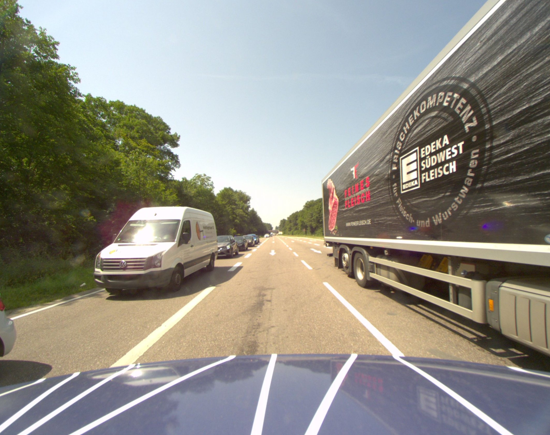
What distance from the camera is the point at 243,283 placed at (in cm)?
790

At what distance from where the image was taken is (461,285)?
11.3ft

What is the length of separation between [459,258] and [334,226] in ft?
18.6

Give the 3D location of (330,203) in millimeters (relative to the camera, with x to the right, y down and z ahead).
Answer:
(2112, -509, 9069)

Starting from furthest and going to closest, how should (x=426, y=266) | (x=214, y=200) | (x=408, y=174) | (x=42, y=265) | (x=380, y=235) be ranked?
(x=214, y=200) > (x=42, y=265) > (x=380, y=235) > (x=426, y=266) > (x=408, y=174)

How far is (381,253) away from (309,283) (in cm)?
335

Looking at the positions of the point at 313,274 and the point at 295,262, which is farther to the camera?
the point at 295,262

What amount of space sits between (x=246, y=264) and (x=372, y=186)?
29.4 ft

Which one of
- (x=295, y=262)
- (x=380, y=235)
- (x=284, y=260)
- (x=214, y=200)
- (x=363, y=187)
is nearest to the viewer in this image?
(x=380, y=235)

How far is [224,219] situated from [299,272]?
48.9m

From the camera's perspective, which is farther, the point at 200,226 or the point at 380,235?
the point at 200,226

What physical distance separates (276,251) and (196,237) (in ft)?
45.5

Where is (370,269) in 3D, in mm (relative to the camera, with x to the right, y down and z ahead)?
(2284, 1235, 5569)

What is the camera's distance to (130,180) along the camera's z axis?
23.7 meters

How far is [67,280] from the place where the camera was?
7.94 m

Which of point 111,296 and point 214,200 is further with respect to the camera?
point 214,200

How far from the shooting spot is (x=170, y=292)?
6.17 m

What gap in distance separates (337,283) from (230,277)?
4072 millimetres

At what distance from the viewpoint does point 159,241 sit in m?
7.93

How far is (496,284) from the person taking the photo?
3.19 m

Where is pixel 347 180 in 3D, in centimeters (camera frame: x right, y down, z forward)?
(211, -105, 696)

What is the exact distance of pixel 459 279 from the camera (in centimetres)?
354

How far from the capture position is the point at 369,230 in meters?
5.48
